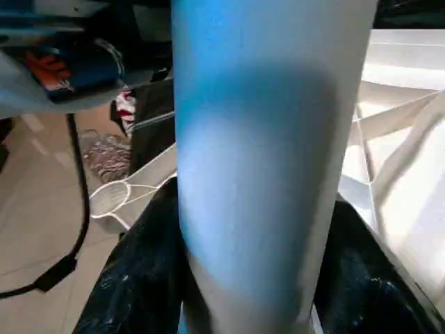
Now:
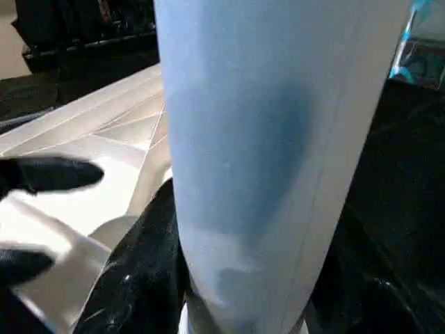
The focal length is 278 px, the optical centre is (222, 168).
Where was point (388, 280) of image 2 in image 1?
on the gripper
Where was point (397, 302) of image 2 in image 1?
on the gripper
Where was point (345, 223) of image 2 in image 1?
on the gripper
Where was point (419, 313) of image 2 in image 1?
on the gripper
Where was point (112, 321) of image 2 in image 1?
on the gripper
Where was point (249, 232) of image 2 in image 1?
out of view
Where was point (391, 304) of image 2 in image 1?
on the gripper
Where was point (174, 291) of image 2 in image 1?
on the gripper
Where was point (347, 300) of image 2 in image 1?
on the gripper
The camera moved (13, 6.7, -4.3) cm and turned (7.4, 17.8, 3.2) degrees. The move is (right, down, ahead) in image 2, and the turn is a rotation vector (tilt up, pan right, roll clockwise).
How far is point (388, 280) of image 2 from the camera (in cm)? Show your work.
Match in image 1: it moves with the camera, so can't triangulate
Depth ~ 5.8 cm
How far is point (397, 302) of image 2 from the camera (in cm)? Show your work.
Match in image 1: it moves with the camera, so can't triangulate
Depth ~ 5.5 cm
